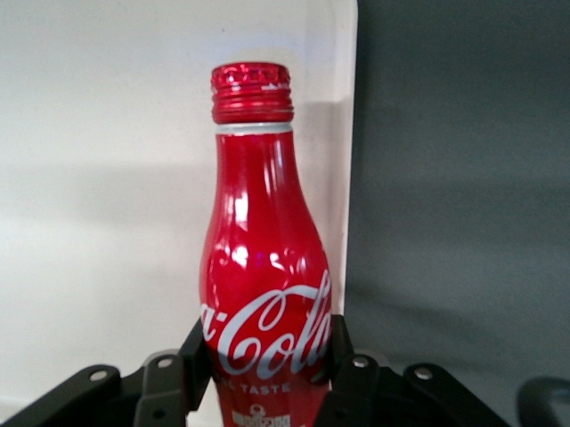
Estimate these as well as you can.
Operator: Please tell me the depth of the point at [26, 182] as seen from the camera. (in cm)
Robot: 20.0 centimeters
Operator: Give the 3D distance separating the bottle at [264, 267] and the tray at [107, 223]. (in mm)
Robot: 132 millimeters
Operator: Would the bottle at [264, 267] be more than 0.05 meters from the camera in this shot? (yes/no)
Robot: yes
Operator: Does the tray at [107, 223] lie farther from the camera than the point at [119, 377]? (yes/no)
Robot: yes
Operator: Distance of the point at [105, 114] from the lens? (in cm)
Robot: 18.7 centimeters
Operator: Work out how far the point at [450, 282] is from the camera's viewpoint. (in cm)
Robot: 17.9 centimeters
